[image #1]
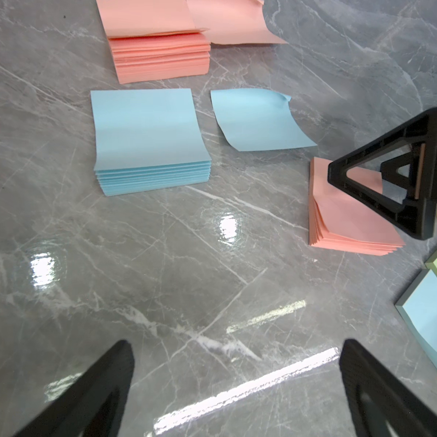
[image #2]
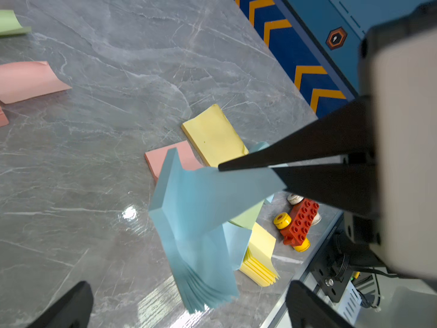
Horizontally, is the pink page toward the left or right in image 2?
Left.
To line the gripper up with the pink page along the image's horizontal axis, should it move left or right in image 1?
Left.
